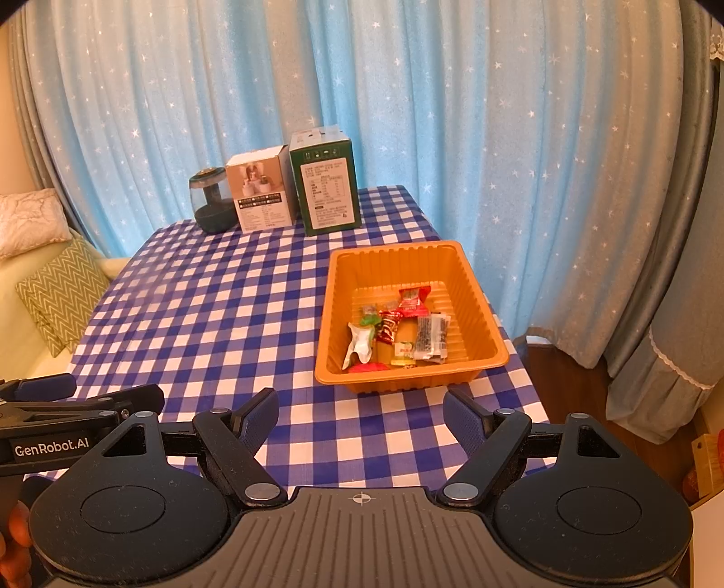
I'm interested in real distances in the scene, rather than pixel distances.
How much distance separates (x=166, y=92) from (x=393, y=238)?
934 mm

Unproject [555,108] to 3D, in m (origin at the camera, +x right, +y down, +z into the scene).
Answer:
(0.547, -0.573, 0.703)

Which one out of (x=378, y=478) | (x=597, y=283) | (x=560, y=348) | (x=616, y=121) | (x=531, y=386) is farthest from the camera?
(x=560, y=348)

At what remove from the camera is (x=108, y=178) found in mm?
1072

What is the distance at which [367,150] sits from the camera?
0.884m

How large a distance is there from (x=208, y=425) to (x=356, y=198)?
2.206 ft

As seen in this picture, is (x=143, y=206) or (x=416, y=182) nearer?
(x=416, y=182)

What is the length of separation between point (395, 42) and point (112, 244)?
4.906 feet

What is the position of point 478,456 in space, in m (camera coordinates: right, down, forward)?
(0.027, 0.032, 0.069)

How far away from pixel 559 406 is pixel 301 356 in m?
1.136

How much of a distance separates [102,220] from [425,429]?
166.2 cm

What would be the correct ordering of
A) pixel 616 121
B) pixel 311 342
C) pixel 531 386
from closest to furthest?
pixel 531 386
pixel 311 342
pixel 616 121

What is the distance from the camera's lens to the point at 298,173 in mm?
638

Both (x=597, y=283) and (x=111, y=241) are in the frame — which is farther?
(x=111, y=241)

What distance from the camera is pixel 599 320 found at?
1.077 meters

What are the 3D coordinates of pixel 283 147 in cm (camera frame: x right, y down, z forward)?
(-18.5, -39.9, 73.0)

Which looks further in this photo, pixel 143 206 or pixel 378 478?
pixel 143 206

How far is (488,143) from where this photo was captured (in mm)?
821

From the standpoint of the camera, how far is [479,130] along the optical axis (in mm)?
810

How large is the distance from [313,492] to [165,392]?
48.1 centimetres

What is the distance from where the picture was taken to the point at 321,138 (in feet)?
2.189

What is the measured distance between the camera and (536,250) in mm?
1024

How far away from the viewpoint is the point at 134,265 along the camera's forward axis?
29.90 inches
